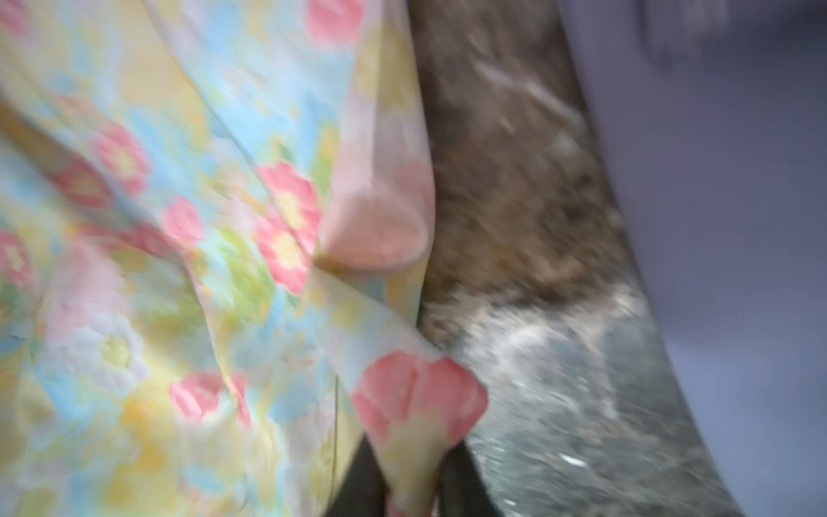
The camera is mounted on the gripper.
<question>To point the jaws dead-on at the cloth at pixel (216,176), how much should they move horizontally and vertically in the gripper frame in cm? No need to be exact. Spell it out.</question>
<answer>Left by nine centimetres / up by six centimetres</answer>
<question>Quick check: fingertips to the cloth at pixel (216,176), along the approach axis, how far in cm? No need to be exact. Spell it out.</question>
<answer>Seven centimetres</answer>
